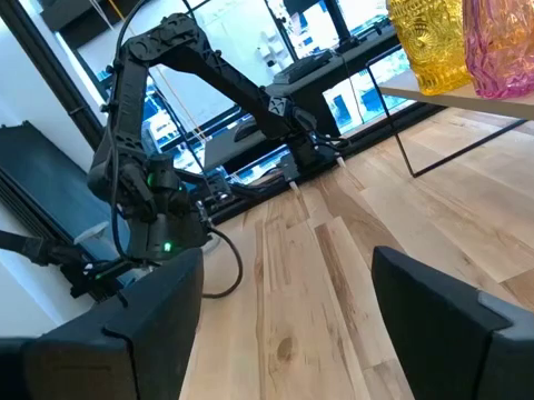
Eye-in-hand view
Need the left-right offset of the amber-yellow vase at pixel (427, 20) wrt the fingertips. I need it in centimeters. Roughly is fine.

Right by 14 cm

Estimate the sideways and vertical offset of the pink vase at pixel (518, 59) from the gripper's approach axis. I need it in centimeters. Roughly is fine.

Right by 16 cm; up by 6 cm

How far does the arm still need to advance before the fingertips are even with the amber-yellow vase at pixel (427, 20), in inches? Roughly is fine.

10 in

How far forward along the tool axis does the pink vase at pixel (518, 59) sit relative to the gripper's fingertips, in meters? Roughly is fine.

0.15 m

